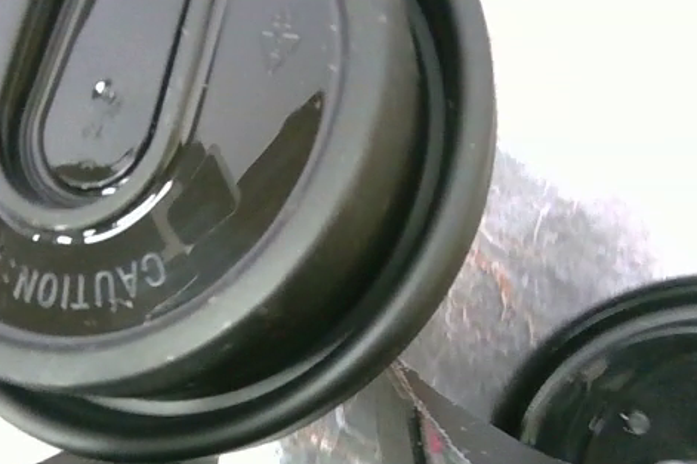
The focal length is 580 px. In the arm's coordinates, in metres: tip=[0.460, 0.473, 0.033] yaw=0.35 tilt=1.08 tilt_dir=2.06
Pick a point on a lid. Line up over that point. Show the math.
Lid: at (162, 152)
Spot straight below the gripper: (299, 367)
Gap right in the image ≈ 0.010 m, ignoring height (the point only appears left of the landing spot because of the viewpoint)
Gap up in the image ≈ 0.018 m
Image right, in the arm's axes = (cos(yaw), sin(yaw)) = (cos(0.35), sin(0.35)) = (0.939, 0.343)
Image up, in the arm's axes = (-sin(yaw), cos(yaw)) = (-0.343, 0.939)
Move = gap right × image right + gap up × image up = 0.010 × (0.939, 0.343) + 0.018 × (-0.343, 0.939) = (0.003, 0.020) m
New position = tip + move = (0.460, 0.473) + (0.003, 0.020) = (0.463, 0.493) m
Distance to move = √(0.003² + 0.020²) = 0.02022 m
Lined up before moving (within 0.02 m)? 0.02022 ≥ 0.02, so no
